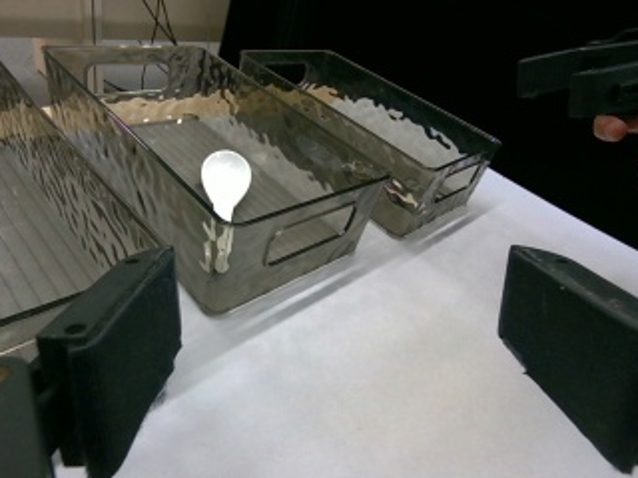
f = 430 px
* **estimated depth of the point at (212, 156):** 37 centimeters
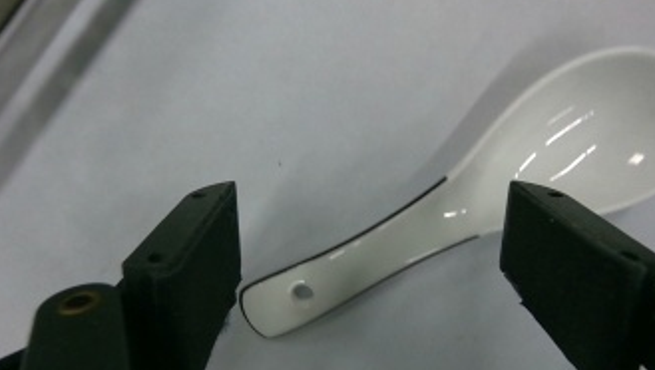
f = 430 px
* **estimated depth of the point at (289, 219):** 13 centimeters
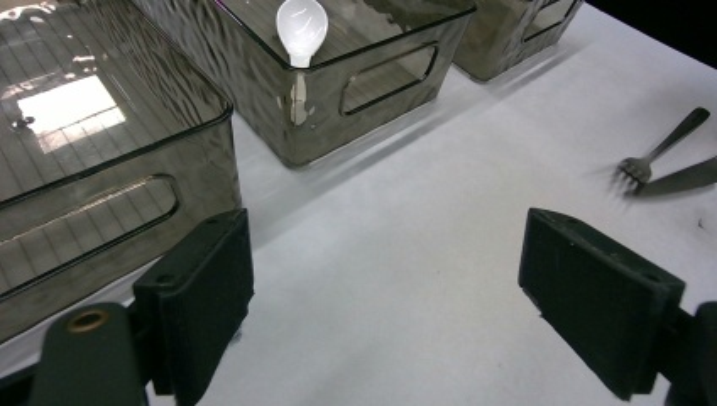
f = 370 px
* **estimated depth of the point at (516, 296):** 21 centimeters
